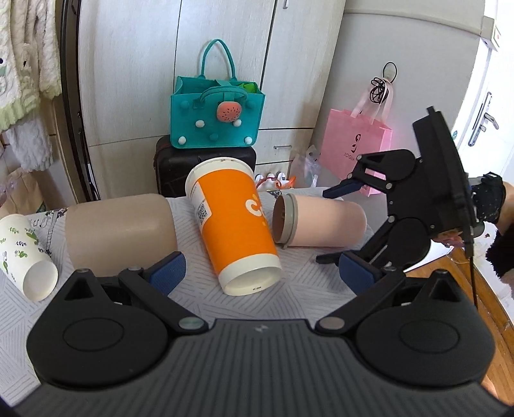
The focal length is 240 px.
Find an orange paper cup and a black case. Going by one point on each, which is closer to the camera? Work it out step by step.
Orange paper cup: pixel (236, 225), depth ≈ 21.6 cm
Black case: pixel (174, 170), depth ≈ 73.4 cm
Depths: 21.6 < 73.4
Answer: orange paper cup
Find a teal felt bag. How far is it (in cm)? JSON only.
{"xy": [218, 119], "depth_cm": 67.6}
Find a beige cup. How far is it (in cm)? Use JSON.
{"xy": [122, 231], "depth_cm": 18.1}
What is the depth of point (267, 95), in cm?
93.6
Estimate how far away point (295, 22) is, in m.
0.760
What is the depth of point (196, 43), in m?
0.682
